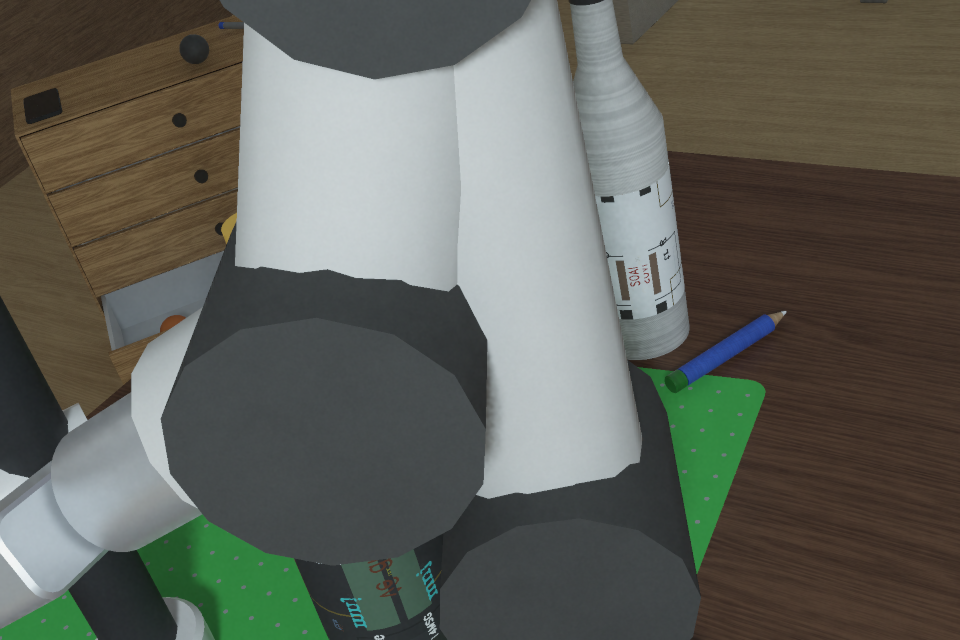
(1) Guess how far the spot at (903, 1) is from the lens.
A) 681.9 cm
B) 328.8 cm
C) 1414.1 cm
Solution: B
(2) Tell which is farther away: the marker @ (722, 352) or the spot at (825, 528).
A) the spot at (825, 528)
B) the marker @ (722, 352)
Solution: B
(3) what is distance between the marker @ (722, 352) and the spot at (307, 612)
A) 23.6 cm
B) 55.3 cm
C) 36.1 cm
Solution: C
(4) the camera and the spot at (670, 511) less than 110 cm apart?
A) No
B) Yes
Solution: B
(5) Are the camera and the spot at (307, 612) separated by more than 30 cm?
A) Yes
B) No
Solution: A
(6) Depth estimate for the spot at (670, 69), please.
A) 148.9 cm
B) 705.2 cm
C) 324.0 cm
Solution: C
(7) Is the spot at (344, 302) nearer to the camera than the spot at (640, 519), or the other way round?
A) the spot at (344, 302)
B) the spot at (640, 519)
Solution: A
